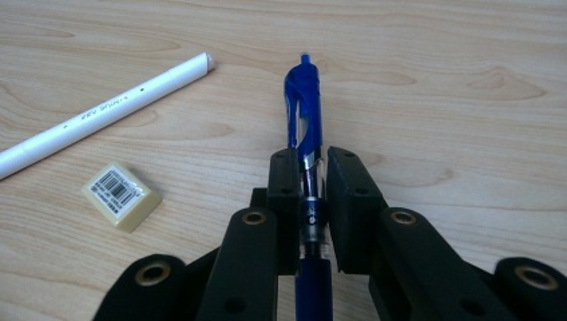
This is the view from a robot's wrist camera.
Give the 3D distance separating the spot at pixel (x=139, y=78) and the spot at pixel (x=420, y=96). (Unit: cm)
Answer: 18.1
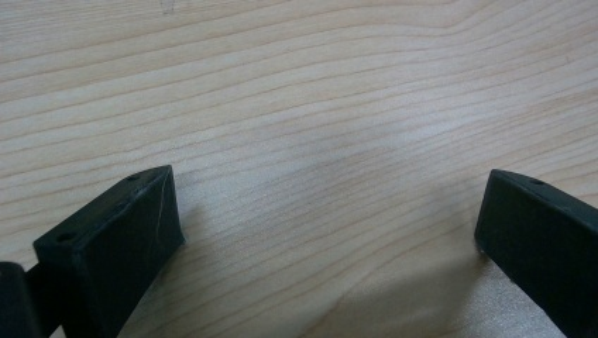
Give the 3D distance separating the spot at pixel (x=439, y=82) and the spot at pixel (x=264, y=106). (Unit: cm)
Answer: 7.2
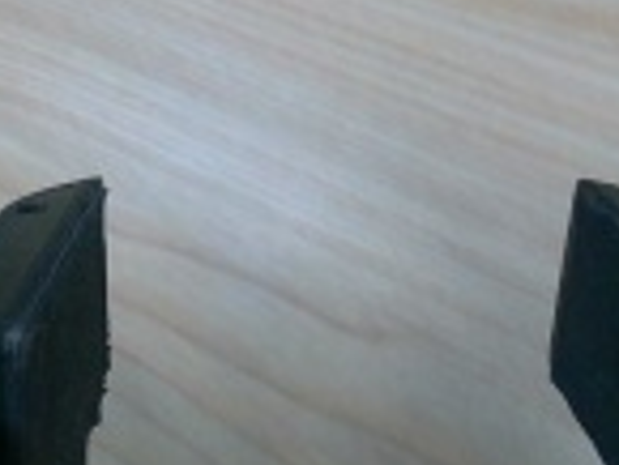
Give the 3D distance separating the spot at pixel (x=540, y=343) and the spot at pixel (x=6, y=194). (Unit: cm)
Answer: 10.5
